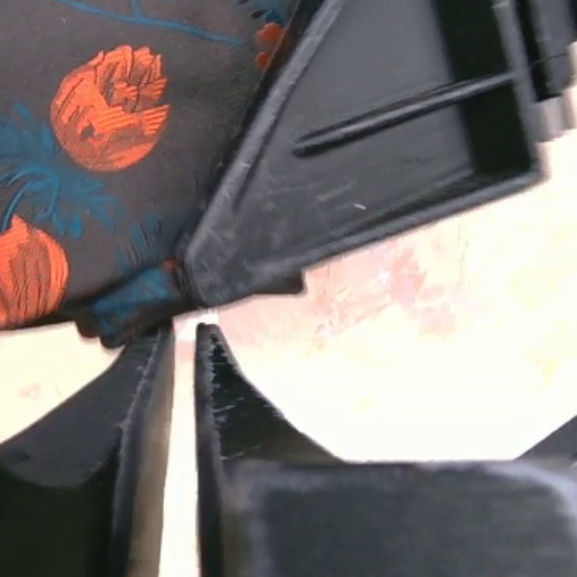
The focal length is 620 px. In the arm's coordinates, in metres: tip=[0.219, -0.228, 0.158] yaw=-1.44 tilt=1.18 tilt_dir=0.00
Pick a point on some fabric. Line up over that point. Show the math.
Fabric: pixel (86, 24)
Going straight down, the gripper lands at: (184, 337)
Gap right in the image: about -0.032 m
Gap up in the image: about 0.048 m
Image right, in the arm's axes = (cos(yaw), sin(yaw)) = (cos(-1.44), sin(-1.44)) = (0.130, -0.991)
Image up, in the arm's axes = (-sin(yaw), cos(yaw)) = (0.991, 0.130)
Move = gap right * image right + gap up * image up = -0.032 * (0.130, -0.991) + 0.048 * (0.991, 0.130) = (0.043, 0.038) m
Goal = tip + move = (0.219, -0.228) + (0.043, 0.038) = (0.262, -0.190) m
Distance to move = sqrt(0.043^2 + 0.038^2) = 0.057 m
Lined up to begin with (within 0.02 m)? 0.057 >= 0.02, so no
